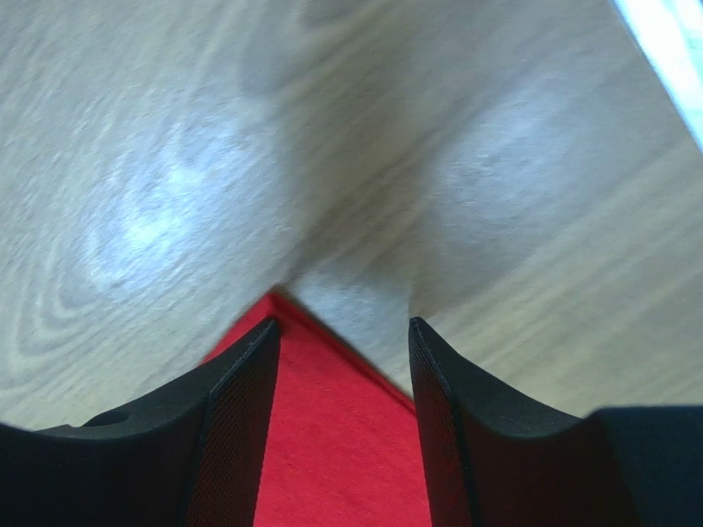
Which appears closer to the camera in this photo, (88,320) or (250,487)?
(250,487)

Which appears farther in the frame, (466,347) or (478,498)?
(466,347)

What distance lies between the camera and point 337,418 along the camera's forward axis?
17.6 centimetres

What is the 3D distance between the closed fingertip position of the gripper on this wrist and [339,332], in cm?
1.0

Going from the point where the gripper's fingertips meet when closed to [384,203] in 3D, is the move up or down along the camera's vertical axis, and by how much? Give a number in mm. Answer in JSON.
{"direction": "up", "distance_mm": 38}

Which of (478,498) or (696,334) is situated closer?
(478,498)

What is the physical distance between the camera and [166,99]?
125mm

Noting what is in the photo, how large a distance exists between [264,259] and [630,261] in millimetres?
111

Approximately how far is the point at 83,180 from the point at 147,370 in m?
0.07

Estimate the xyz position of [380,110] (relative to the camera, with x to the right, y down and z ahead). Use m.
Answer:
(0.008, -0.040, 0.125)

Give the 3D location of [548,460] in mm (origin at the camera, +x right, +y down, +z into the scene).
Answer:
(19, 19, 45)

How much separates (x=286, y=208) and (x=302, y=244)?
0.01 meters

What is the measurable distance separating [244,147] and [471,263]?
0.07 m

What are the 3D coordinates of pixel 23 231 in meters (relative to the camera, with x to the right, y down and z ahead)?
(-0.099, -0.010, 0.145)

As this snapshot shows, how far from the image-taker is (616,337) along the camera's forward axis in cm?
15.7

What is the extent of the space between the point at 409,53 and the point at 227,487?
10.6cm

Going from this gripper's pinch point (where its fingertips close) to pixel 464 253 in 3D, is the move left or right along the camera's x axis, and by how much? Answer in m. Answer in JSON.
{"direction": "right", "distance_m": 0.037}

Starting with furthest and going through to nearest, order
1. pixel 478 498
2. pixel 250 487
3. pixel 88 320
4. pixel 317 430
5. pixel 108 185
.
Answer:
pixel 317 430 > pixel 88 320 > pixel 108 185 > pixel 250 487 > pixel 478 498

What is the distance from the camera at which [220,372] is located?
0.328 feet

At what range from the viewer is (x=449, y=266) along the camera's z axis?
0.15 meters

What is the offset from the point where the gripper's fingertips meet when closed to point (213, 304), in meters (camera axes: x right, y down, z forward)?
(-0.042, -0.008, 0.006)

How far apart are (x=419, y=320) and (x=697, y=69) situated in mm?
109

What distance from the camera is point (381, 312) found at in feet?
0.51

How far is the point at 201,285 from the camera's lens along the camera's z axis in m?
0.15

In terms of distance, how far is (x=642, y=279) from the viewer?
146mm

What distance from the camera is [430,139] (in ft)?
0.42

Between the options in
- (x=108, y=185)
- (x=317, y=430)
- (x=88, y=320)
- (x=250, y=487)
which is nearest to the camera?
(x=250, y=487)
